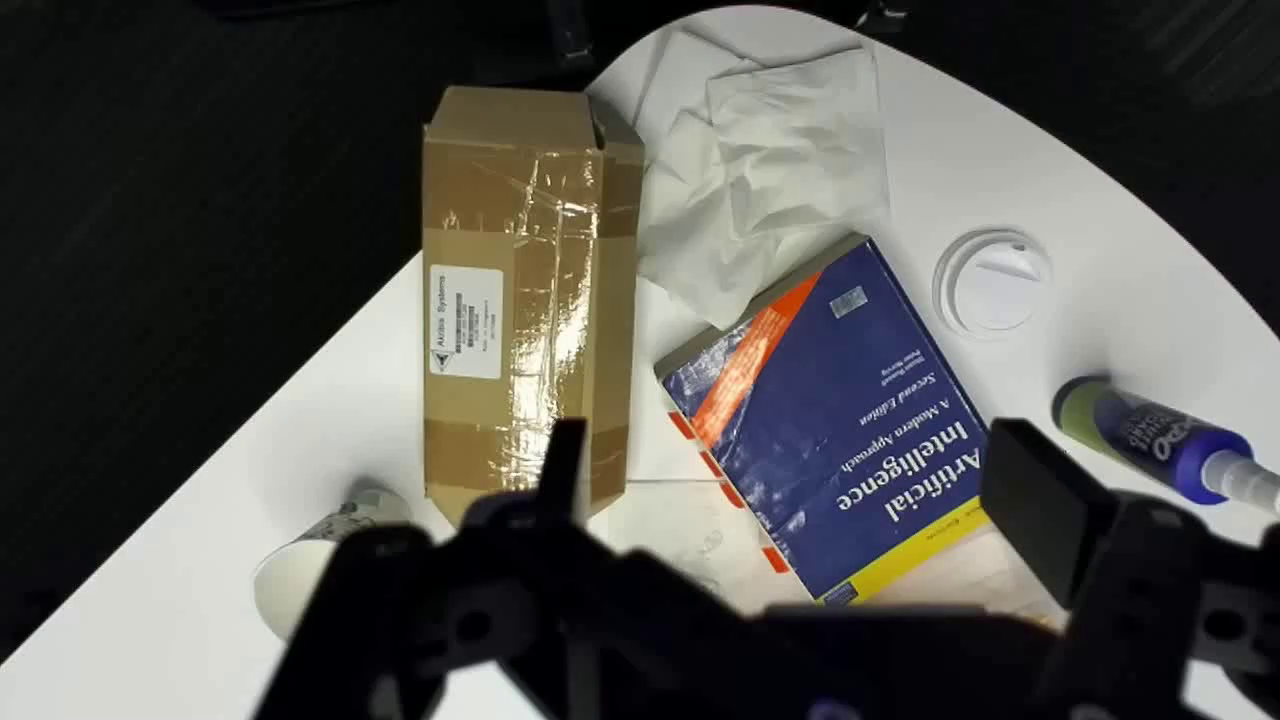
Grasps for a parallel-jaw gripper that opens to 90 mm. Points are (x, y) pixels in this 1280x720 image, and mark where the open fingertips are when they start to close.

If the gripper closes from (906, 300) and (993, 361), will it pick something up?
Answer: No

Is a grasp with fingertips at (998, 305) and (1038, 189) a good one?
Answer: No

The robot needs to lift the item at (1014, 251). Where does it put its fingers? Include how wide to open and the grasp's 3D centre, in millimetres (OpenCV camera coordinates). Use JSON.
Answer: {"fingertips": [[966, 343], [1006, 231]], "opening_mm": 90, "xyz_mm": [263, -57, 567]}

